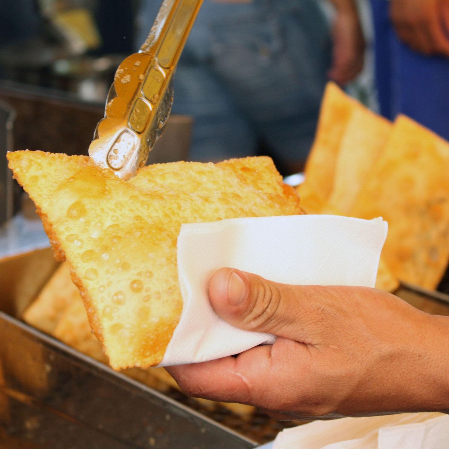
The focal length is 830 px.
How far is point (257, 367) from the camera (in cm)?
38.5
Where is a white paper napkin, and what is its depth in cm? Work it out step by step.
Position in the image: (269, 262)
Endpoints: (167, 348), (381, 218)
Size in the image = √((381 − 167)² + (348 − 218)²) = 250 px
Physical size ≈ 11.5 cm
Depth = focal length × physical size / size in the image = 830 × 11.5 / 250 = 38.2 cm
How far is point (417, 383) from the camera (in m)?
0.400
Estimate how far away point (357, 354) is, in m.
0.386
